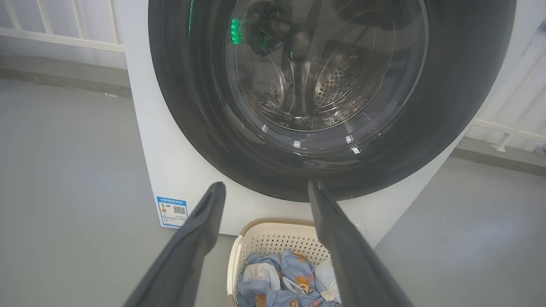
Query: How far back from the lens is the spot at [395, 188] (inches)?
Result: approximately 17.4 inches
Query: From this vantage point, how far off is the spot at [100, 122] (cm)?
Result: approximately 87.6 centimeters
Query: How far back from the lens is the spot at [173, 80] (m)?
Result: approximately 0.287 meters
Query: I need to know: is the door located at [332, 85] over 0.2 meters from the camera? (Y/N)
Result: Y
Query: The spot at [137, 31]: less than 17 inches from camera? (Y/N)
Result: Y
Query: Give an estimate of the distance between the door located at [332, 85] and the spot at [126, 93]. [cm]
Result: approximately 108.2 centimeters
